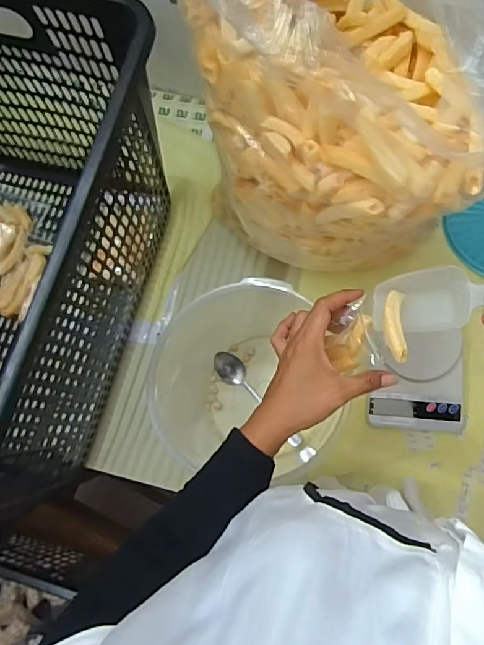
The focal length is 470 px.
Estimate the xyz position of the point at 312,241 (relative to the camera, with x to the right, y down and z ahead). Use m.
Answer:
(0.079, -0.086, 0.485)

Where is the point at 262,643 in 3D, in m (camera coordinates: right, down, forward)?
(0.013, 0.152, 0.226)

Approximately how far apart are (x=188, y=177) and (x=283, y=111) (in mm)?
386

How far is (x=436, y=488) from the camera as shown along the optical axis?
607 millimetres

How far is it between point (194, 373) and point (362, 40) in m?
0.477

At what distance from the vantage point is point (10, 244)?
2.554 feet

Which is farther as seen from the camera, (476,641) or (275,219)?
(275,219)

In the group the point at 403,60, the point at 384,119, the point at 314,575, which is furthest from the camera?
the point at 403,60

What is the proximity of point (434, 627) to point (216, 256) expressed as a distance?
58.6cm

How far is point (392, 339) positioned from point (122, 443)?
46.6cm

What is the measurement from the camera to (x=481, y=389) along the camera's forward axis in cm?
62.4

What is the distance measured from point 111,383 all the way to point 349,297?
408 millimetres

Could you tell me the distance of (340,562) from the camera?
0.265 meters

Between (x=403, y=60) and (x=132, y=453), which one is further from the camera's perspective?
(x=132, y=453)

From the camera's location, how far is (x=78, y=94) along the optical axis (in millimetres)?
624

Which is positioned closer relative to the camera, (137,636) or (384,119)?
(137,636)

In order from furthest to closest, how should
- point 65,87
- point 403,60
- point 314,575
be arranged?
point 65,87 > point 403,60 > point 314,575

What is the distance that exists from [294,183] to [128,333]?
0.404 metres

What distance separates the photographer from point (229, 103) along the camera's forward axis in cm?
40.1

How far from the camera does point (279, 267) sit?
2.316 ft

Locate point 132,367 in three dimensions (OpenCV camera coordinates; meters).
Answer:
(-0.150, 0.063, 0.714)

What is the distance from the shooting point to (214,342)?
71.1 centimetres

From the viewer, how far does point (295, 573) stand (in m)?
0.259
